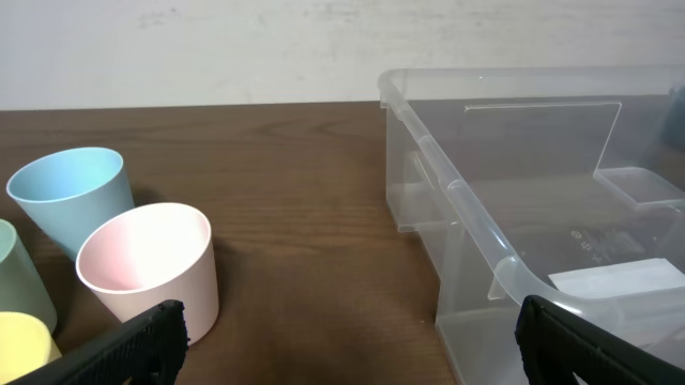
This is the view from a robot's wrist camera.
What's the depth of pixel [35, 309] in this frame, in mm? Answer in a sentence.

The distance from the camera to pixel [35, 309] is 235 millimetres.

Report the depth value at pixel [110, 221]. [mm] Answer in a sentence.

Pixel [110, 221] lies at roughly 227 millimetres from the camera.

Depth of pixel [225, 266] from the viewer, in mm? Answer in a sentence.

The depth of pixel [225, 266] is 308 millimetres.

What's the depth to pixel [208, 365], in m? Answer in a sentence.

Pixel [208, 365] is at a depth of 0.239 metres.

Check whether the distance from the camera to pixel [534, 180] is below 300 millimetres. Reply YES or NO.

NO

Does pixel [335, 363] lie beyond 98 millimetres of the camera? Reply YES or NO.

YES

